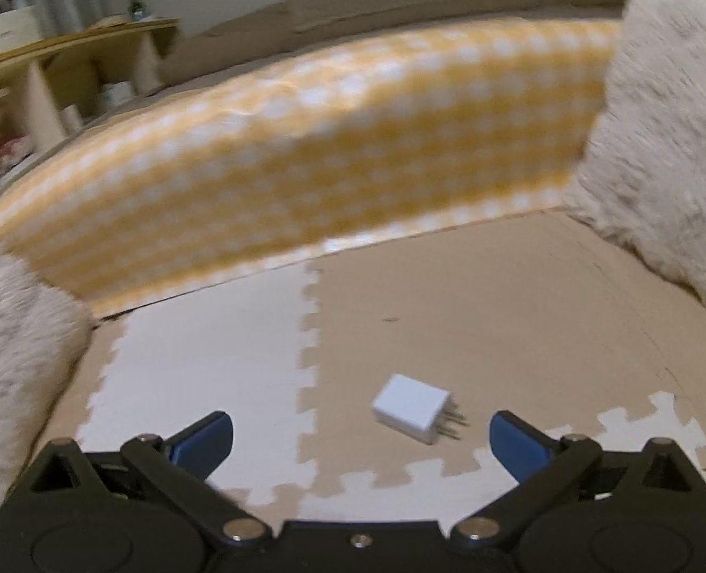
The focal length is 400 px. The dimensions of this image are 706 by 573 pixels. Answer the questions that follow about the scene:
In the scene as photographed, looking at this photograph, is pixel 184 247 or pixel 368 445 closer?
pixel 368 445

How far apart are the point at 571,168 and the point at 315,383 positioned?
38.0 cm

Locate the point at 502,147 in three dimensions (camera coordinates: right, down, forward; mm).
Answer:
(160, -153, 394)

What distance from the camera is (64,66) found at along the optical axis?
0.871 m

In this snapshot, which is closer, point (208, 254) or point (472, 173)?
point (472, 173)

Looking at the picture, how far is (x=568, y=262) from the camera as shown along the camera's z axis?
1.190 feet

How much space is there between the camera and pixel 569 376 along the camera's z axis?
26.6 cm

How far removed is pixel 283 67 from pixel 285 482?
39.3 centimetres

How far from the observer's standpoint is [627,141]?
0.988ft

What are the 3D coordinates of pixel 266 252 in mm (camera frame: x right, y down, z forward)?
(-108, -42, 490)

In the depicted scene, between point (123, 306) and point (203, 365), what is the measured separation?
0.238 m

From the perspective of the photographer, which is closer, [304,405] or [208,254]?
[304,405]

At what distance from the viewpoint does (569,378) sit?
0.870 ft

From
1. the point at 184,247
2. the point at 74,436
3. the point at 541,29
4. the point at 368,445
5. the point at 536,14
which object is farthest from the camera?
the point at 536,14

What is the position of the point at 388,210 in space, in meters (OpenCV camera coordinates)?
(0.041, -0.088, 0.454)

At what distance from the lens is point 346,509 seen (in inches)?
9.35

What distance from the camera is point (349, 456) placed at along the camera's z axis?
0.885 feet

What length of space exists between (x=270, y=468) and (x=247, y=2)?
1.821 metres

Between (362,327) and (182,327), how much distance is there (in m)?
0.232

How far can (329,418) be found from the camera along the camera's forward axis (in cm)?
30.0

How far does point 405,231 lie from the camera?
0.467 metres

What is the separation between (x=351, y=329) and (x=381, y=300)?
0.045m

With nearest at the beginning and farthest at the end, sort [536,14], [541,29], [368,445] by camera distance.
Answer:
[368,445] → [541,29] → [536,14]
